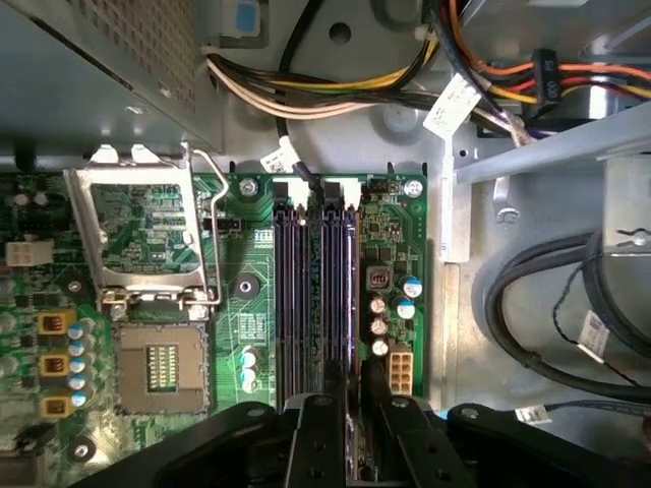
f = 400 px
For this image, determine the depth of the point at (576, 27). In mm, please.
About 138 millimeters
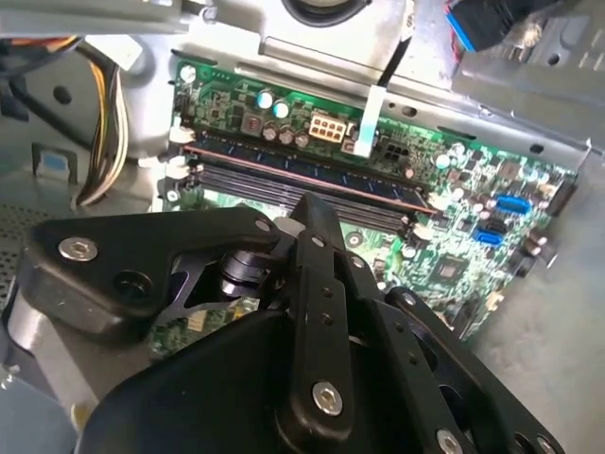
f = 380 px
For this image, determine the depth of the point at (274, 239). In mm, please.
About 112 millimeters
